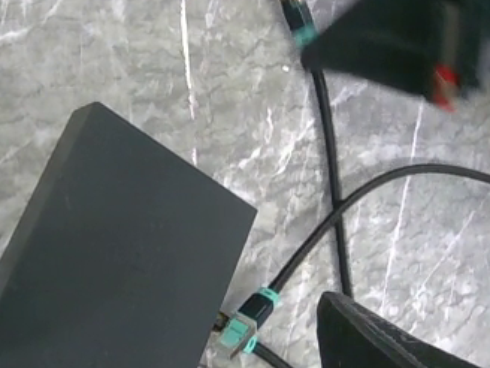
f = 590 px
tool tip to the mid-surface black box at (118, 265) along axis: 6.7 cm
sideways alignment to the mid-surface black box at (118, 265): left by 1.9 cm
